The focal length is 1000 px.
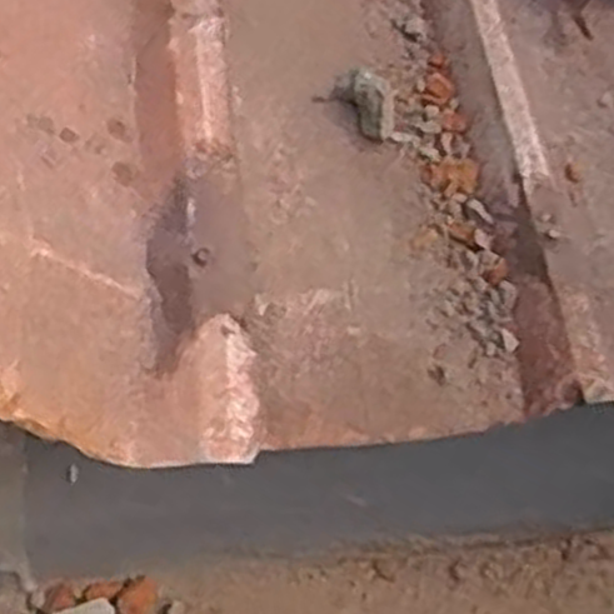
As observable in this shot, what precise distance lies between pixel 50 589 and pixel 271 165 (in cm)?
39.2

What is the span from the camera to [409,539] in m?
0.924

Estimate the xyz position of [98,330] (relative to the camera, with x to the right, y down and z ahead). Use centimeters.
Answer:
(-14.1, 1.6, 67.3)

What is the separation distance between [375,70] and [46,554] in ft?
1.602

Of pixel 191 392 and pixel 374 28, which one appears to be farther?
pixel 374 28

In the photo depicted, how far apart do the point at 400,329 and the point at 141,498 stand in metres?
0.247

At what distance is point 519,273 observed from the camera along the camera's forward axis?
2.477 ft

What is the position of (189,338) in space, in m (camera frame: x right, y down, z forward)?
(-0.083, 0.022, 0.705)

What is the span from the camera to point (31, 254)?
636 mm

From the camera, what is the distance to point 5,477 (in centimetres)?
76.9

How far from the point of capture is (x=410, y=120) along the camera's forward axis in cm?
82.7

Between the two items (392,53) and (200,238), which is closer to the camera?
(200,238)

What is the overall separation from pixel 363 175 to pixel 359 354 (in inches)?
6.06

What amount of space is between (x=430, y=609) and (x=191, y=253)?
37.8cm

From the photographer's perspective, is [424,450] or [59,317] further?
[424,450]

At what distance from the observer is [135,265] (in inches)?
28.47

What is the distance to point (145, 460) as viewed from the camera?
26.16 inches

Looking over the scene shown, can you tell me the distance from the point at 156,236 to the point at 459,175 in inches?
9.64

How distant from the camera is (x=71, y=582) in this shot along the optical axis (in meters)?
0.846

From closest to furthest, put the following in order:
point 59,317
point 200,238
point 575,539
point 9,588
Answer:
1. point 59,317
2. point 200,238
3. point 9,588
4. point 575,539

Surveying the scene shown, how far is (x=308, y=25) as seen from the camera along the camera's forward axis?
0.875 metres

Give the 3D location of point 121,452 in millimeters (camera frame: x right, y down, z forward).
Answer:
(-120, 93, 657)

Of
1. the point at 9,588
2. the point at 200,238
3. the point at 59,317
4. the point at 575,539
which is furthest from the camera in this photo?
the point at 575,539
